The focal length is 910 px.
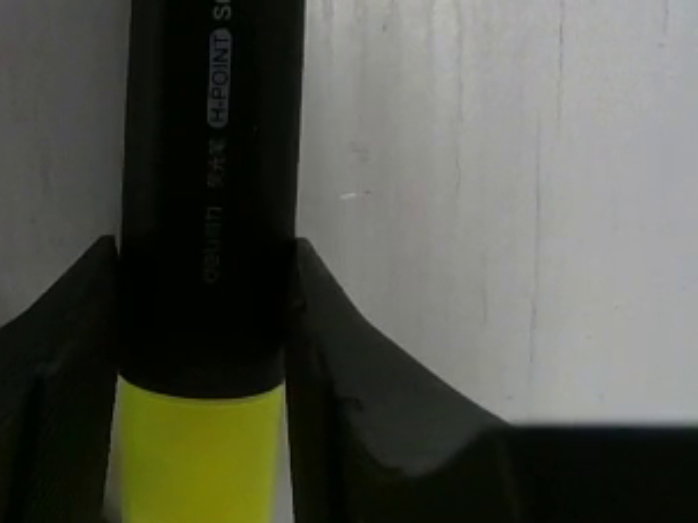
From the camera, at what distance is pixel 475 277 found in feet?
0.524

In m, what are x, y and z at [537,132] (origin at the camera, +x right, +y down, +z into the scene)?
(0.030, -0.021, 0.149)

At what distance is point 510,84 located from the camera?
14.4 cm

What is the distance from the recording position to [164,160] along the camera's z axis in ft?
0.415

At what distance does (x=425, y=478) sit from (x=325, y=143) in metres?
0.104

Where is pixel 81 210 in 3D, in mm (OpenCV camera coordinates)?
(-43, -8, 142)

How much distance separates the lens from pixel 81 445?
9.8cm

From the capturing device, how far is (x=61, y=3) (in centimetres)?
12.6

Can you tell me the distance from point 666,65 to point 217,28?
7.3 cm

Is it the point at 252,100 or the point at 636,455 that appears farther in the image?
the point at 252,100

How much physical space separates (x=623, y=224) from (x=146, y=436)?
0.285 ft

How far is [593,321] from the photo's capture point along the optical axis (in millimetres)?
168

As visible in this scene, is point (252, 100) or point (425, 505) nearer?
point (425, 505)

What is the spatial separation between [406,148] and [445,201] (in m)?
0.012

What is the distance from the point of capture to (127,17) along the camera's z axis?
0.423ft

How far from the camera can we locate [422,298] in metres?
0.160

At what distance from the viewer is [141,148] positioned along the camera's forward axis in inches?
5.01

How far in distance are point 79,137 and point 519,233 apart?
0.075 metres

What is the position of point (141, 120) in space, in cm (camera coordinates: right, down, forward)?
(-3.0, -2.0, 12.6)
